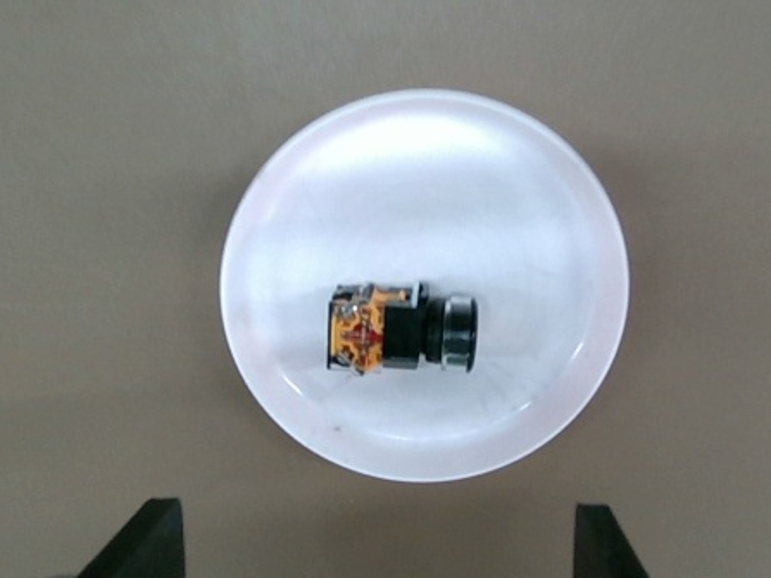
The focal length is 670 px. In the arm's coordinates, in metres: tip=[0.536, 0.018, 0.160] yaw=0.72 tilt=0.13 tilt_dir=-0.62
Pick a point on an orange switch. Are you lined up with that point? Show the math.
Orange switch: at (401, 328)
Going straight down, the gripper lands at: (391, 340)
Offset right in the picture ≈ 0.005 m
Offset up in the picture ≈ 0.005 m
Picture right, in the arm's axes = (cos(yaw), sin(yaw)) = (cos(0.72), sin(0.72)) = (0.752, 0.659)
Picture up, in the arm's axes = (-sin(yaw), cos(yaw)) = (-0.659, 0.752)
Move = offset right · picture right + offset up · picture up = 0.005 · (0.752, 0.659) + 0.005 · (-0.659, 0.752) = (0.000, 0.007) m
Target = tip + move = (0.536, 0.018) + (0.000, 0.007) = (0.536, 0.025) m
Length of the move = √(0.000² + 0.007²) = 0.007 m
Lined up (within 0.02 m)? 0.007 < 0.02, so yes
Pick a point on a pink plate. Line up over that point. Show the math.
Pink plate: at (426, 190)
Going straight down, the gripper lands at: (391, 340)
Offset right in the picture ≈ 0.018 m
Offset up in the picture ≈ 0.063 m
Picture right, in the arm's axes = (cos(yaw), sin(yaw)) = (cos(0.72), sin(0.72)) = (0.752, 0.659)
Picture up, in the arm's axes = (-sin(yaw), cos(yaw)) = (-0.659, 0.752)
Move = offset right · picture right + offset up · picture up = 0.018 · (0.752, 0.659) + 0.063 · (-0.659, 0.752) = (-0.028, 0.059) m
Target = tip + move = (0.536, 0.018) + (-0.028, 0.059) = (0.508, 0.077) m
Length of the move = √((-0.028)² + 0.059²) = 0.065 m
Lined up already (within 0.02 m)? 0.065 ≥ 0.02, so no
